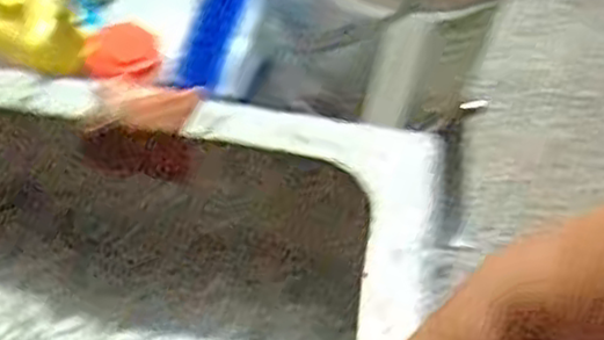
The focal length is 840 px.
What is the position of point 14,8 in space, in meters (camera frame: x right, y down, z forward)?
(-0.305, -0.172, 0.859)

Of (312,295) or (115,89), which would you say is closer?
(115,89)

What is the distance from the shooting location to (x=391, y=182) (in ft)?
2.673

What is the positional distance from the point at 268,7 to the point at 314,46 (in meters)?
0.203

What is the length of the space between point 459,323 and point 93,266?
23.38 inches

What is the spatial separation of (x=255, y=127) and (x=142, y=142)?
11.8 centimetres

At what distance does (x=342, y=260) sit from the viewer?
0.911 meters

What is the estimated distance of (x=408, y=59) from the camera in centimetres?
96.8

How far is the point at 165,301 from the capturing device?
944 mm

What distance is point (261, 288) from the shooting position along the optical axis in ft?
3.076

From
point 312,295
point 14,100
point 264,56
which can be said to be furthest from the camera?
point 264,56

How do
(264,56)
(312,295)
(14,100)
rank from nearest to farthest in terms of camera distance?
(14,100) → (312,295) → (264,56)

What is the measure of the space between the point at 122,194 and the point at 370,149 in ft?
0.876

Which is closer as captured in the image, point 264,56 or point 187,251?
point 187,251

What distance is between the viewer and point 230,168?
853 millimetres

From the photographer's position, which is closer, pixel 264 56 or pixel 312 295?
pixel 312 295

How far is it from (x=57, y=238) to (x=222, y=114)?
241 mm

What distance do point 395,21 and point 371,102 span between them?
19.5cm

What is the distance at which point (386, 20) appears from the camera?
88.7 cm

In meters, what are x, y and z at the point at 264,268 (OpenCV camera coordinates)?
(-0.042, 0.107, 0.928)

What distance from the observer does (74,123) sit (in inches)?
32.87

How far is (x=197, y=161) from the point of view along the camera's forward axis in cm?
85.4

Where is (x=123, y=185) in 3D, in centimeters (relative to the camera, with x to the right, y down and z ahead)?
(-18.9, 1.6, 87.8)
